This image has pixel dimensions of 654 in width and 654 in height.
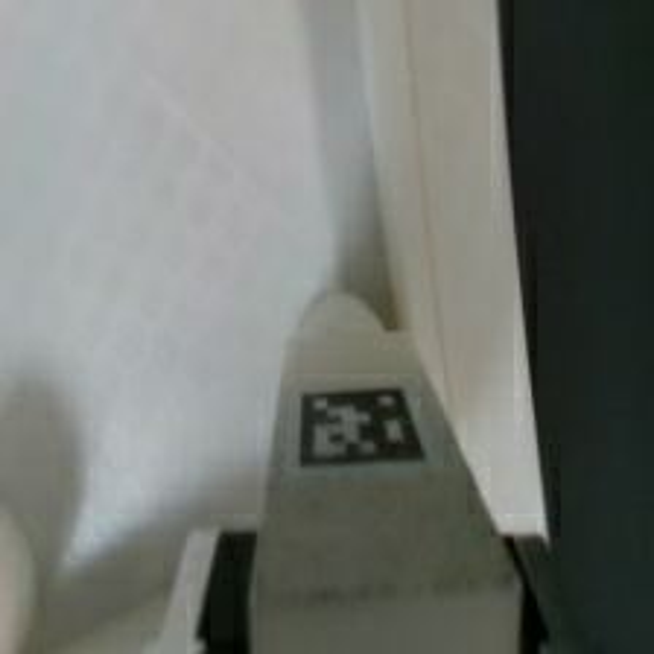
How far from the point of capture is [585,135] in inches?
5.54

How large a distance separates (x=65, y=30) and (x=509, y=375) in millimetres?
129

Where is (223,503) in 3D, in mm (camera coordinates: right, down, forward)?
(-34, 32, 144)

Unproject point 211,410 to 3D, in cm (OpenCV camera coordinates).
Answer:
(-3.7, 1.5, 14.1)

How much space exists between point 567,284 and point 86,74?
0.480 feet

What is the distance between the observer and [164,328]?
13.7 centimetres

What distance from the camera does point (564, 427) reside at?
151mm

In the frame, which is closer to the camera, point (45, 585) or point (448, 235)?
point (448, 235)

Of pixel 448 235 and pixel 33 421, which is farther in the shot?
pixel 33 421

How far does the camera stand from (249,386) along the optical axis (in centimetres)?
14.1

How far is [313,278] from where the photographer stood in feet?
0.45

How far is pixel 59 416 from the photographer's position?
0.451 feet

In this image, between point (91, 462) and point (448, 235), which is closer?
point (448, 235)

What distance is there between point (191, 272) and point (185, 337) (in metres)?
0.01

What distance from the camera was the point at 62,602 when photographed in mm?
144

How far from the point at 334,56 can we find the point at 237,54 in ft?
0.09

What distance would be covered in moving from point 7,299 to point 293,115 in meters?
0.09

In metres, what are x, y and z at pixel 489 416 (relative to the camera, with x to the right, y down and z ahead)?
(0.041, 0.014, 0.120)

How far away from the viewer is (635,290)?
148mm

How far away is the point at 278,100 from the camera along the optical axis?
13.1cm

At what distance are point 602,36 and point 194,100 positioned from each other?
12.0 cm
